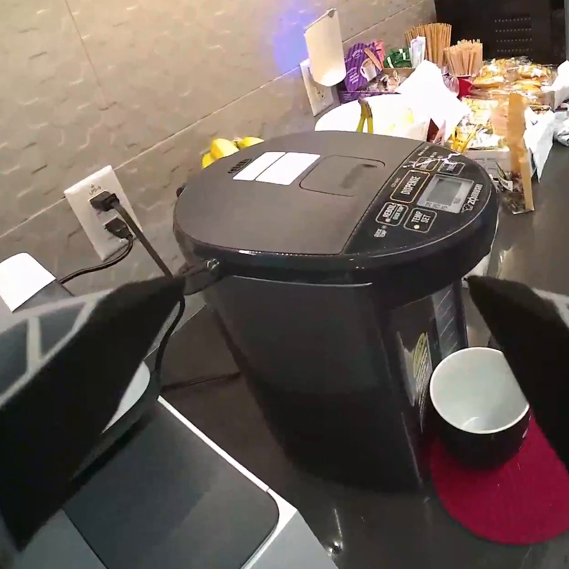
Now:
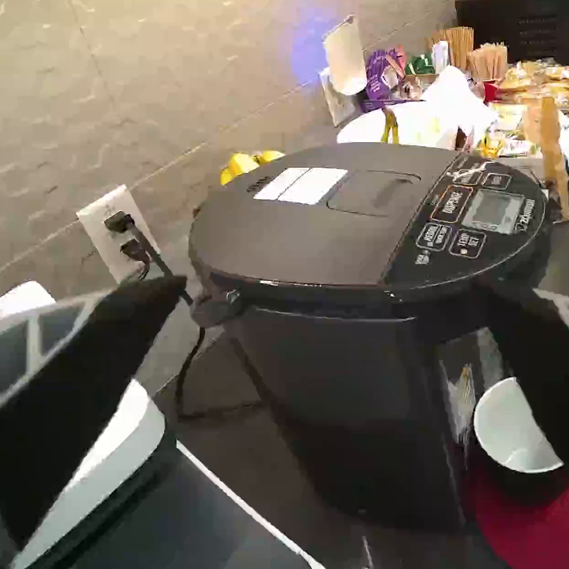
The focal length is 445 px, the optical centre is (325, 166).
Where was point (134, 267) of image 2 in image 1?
[118, 244]
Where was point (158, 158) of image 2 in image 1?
[142, 141]
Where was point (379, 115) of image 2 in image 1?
[356, 106]
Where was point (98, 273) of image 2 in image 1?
[83, 248]
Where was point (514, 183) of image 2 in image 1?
[466, 170]
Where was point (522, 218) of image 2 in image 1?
[469, 199]
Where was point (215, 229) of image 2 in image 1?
[197, 205]
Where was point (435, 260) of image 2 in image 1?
[391, 233]
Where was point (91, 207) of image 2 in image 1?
[78, 185]
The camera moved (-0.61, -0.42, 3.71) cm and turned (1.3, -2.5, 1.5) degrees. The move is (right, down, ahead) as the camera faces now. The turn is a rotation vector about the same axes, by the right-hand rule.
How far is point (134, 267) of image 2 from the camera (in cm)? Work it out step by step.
Match in image 1: (118, 244)
Lens distortion: too large to triangulate
Estimated depth ≈ 61.3 cm
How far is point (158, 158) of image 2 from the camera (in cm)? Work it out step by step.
Match in image 1: (142, 141)
Lens distortion: small
Without the rotation = (142, 141) rotated by (-1.3, 2.5, -1.5) degrees = (164, 156)
Shift in x = 164 − 158 = 6 px, too small to triangulate
Estimated depth ≈ 64.0 cm
